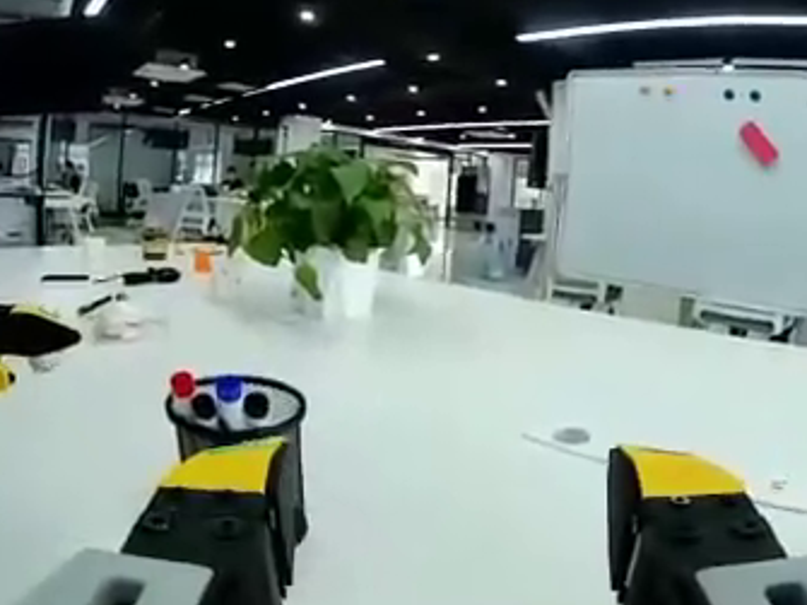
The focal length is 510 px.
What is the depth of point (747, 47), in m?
3.830
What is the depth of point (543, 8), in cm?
392.4
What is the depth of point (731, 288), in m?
1.115
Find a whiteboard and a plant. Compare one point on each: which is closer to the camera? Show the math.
Whiteboard: pixel (673, 208), depth ≈ 122.3 cm
Plant: pixel (319, 196), depth ≈ 79.4 cm
Comparison: 79.4 < 122.3
Closer to the camera: plant
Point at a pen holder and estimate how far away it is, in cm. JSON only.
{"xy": [230, 425], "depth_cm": 24.4}
